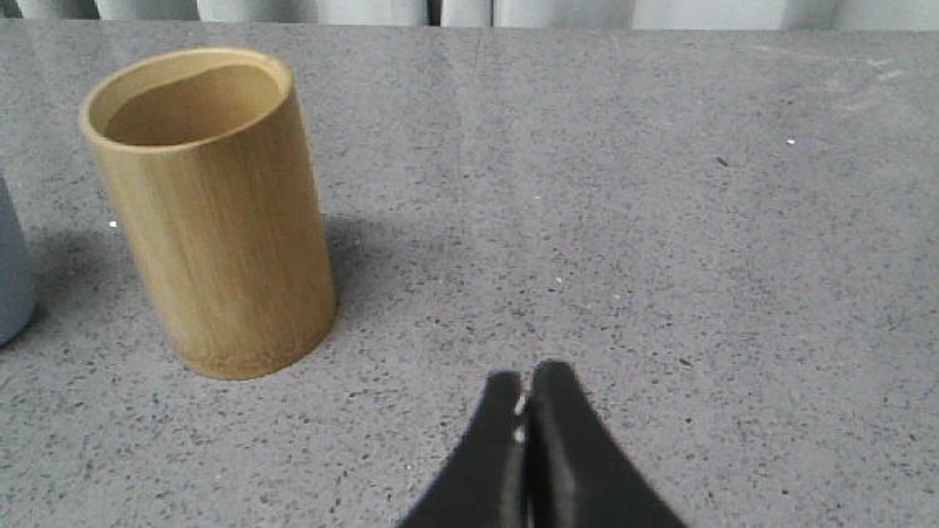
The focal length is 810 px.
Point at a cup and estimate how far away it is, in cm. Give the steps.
Pixel: (234, 287)
Opposite edges: (175, 51), (246, 378)
Span in the image = √((246 − 175)² + (378 − 51)²) = 335 px
Actual span ≈ 14.7 cm
Distance = focal length × actual span / span in the image = 810 × 14.7 / 335 = 35.5 cm
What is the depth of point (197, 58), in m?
0.355
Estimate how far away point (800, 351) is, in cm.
38.9
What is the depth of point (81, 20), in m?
0.668
